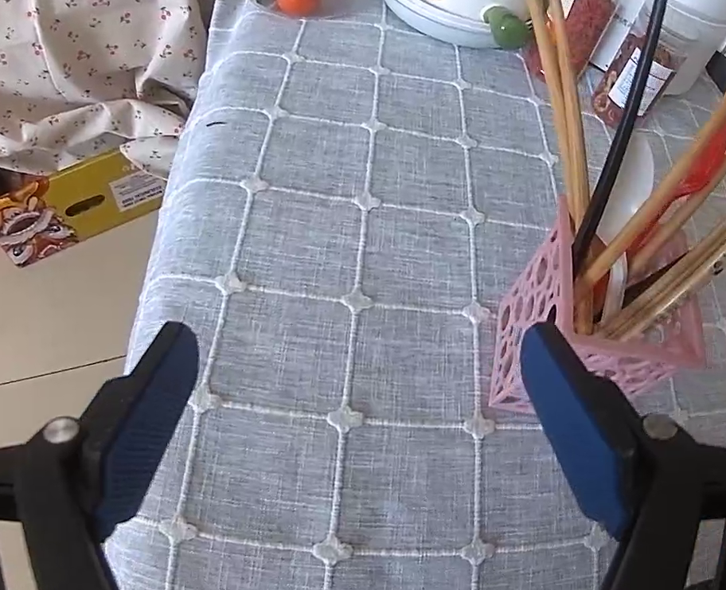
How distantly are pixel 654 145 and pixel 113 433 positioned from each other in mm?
478

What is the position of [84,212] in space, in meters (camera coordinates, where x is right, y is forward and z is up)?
(-0.359, 0.553, 0.093)

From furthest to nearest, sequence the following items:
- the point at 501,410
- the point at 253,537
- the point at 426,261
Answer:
the point at 426,261 → the point at 501,410 → the point at 253,537

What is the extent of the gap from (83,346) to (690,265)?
2.004 ft

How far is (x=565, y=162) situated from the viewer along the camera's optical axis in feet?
0.60

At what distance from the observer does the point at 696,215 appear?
0.36m

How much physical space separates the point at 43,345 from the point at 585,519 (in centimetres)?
60.0

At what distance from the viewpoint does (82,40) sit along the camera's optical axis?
0.41 metres

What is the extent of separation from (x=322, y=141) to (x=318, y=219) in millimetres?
67

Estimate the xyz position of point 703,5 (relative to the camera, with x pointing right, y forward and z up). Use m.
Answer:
(0.320, 0.310, 0.246)

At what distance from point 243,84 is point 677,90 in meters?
0.45

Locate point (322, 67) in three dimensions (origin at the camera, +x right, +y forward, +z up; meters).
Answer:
(-0.033, 0.365, 0.183)

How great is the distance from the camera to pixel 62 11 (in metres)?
0.36

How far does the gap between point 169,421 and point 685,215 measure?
22.3 cm

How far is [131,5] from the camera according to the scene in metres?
0.40

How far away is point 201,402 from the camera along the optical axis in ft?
0.77

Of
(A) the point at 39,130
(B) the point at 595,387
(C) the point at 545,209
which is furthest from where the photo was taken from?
(A) the point at 39,130

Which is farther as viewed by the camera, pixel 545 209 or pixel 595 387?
pixel 545 209

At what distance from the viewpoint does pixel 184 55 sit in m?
0.46

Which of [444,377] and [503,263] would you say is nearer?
[444,377]

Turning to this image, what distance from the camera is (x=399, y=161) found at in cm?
33.0

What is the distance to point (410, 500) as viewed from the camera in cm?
23.0

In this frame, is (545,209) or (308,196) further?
(545,209)
